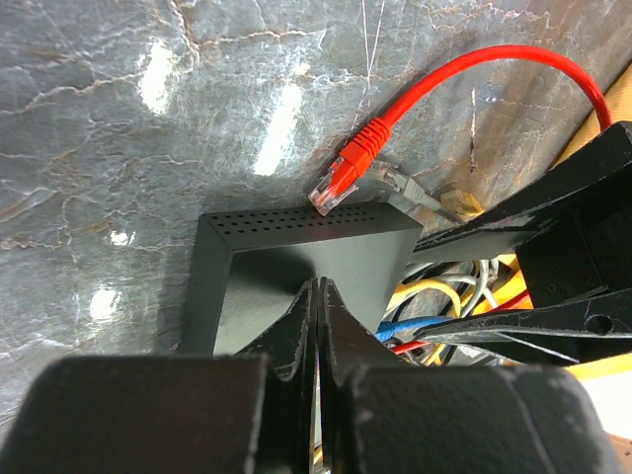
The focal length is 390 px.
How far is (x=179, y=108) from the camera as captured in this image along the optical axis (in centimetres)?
10.8

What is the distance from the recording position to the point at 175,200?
0.124 m

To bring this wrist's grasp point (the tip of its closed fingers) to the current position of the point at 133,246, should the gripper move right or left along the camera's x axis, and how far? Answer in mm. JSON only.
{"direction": "left", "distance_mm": 59}

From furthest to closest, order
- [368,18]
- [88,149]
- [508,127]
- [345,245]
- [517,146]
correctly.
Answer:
[517,146]
[508,127]
[345,245]
[368,18]
[88,149]

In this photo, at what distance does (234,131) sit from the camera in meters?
0.124

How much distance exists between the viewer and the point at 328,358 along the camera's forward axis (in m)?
0.078

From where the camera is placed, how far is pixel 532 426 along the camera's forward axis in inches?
1.20

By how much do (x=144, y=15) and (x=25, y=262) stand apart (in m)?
0.073

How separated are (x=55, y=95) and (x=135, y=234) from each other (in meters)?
0.046

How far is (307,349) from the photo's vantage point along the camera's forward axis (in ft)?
0.282

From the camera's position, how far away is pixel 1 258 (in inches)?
4.00

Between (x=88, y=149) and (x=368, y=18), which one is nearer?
(x=88, y=149)

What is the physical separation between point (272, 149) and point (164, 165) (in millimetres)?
38

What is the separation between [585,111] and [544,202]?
18.0cm

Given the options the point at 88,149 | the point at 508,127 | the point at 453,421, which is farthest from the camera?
the point at 508,127

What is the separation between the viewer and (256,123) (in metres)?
0.127

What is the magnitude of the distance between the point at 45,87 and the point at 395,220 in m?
0.136

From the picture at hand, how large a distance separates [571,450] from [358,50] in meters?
0.135

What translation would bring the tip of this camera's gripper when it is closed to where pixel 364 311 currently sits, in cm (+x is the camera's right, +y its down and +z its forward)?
(2.3, 1.7, 4.2)

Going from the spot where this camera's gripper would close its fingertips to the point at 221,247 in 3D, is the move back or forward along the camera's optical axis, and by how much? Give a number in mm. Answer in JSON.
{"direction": "back", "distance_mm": 26}

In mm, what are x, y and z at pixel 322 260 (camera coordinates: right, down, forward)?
(0, 8, 148)

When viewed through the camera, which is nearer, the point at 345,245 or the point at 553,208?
the point at 345,245

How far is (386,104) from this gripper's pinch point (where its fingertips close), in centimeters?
8.0

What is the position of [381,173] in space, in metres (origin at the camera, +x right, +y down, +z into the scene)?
(0.028, -0.030, 0.182)

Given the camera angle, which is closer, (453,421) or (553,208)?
(453,421)

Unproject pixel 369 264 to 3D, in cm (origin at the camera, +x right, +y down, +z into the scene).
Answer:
(2.1, 1.1, 17.1)

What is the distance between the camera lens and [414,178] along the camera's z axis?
206 mm
